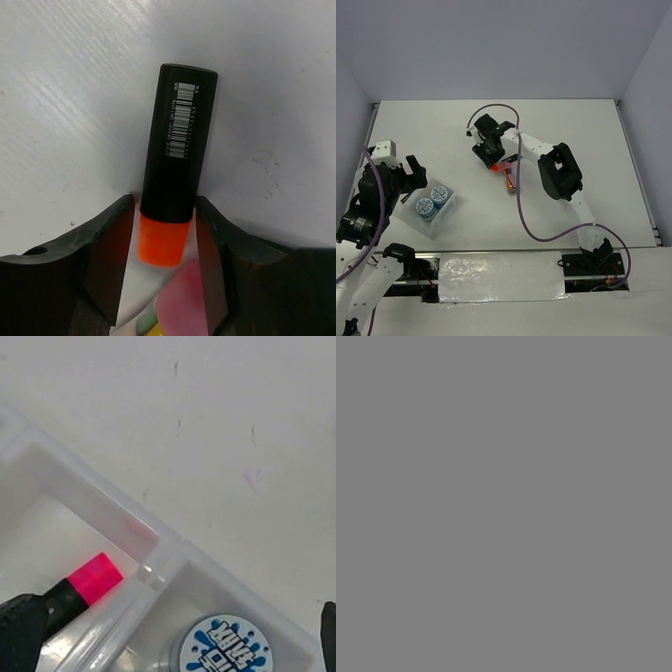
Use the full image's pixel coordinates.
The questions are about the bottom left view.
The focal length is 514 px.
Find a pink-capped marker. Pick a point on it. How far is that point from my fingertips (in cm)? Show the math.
Where the fingertips would meet: at (179, 610), depth ≈ 14.9 cm
Pink-capped marker: at (86, 582), depth ≈ 35.8 cm
Ahead = object depth - fingertip depth = 35.8 - 14.9 = 20.9 cm
Right of the fingertips ≈ -7.4 cm
Down from the fingertips ≈ 0.4 cm
Distance = √(ahead² + right² + down²) = √(20.9² + (-7.4)² + 0.4²) = 22.2 cm
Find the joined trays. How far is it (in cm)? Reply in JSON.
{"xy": [7, 444], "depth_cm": 31.2}
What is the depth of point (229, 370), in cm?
45.2
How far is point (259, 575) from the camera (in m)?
0.404
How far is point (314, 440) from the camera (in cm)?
44.8
